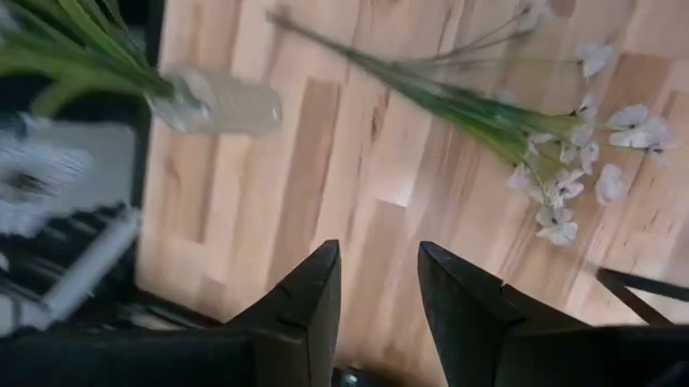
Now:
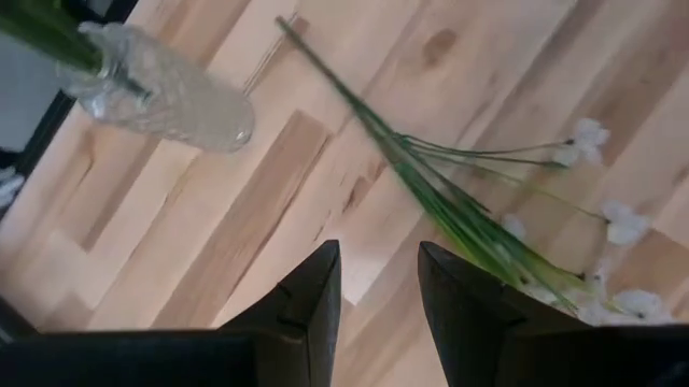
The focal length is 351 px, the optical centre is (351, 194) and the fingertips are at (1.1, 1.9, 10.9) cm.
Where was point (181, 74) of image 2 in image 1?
[221, 83]
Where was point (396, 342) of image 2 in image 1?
[444, 234]
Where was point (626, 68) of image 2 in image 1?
out of view
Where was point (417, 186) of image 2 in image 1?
[420, 97]
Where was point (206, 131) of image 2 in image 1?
[251, 118]
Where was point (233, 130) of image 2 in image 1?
[268, 113]
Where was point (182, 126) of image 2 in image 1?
[235, 119]
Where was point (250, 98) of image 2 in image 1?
[270, 84]
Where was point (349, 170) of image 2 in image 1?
[364, 106]
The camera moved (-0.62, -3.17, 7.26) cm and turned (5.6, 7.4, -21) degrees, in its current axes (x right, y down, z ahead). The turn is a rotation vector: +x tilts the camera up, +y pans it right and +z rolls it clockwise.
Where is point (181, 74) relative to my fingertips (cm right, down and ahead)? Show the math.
Same point in image 1: (221, 83)
Lens distortion: small
Corrected for the turn = (221, 83) rotated by (-5.6, -7.4, 21) degrees = (217, 67)
Parallax in x = 217 − 181 = 36 px
Pixels from centre = 217 − 351 = -134 px
Depth = (focal length × move right − pixels from centre × move ahead) ÷ parallax = (351 × (-0.62) − (-134) × 7.26) ÷ 36 = (-217.62 − (-972.84)) ÷ 36 = 755.22 ÷ 36 = 21.0 cm
Right of the camera = (x − centre x) × depth ÷ focal length = (181 − 351) × 21.0 ÷ 351 = -10.2 cm
Down from the camera = (y − centre y) × depth ÷ focal length = (74 − 194) × 21.0 ÷ 351 = -7.2 cm
Offset = (right, down, depth) − fingertips = (-10.2, -7.2, 21.0) − (1.1, 1.9, 10.9) = (-11.3, -9.1, 10.1) cm
Between the fingers? no
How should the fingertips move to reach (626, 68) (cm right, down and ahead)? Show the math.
Same point in image 1: out of view, so can't triangulate
Depth by eye ≈ 24.7 cm
Right of the camera ≈ 19.6 cm
Down from the camera ≈ -9.0 cm
Offset = (right, down, depth) − fingertips = (19.6, -9.0, 24.7) − (1.1, 1.9, 10.9) = (18.5, -10.9, 13.8) cm
Between the fingers? no
